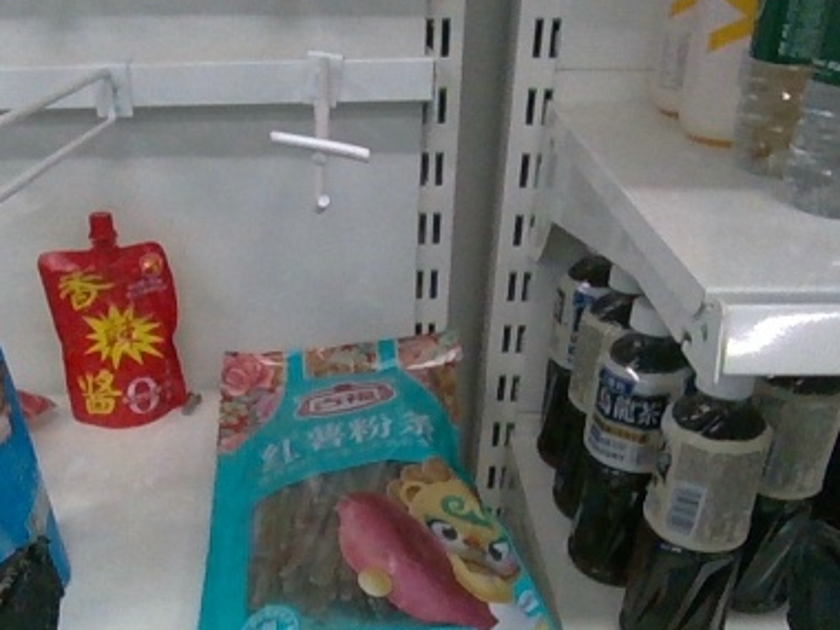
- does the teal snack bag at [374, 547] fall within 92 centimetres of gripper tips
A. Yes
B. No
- A.
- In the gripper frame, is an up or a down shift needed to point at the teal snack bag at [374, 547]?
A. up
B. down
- B.
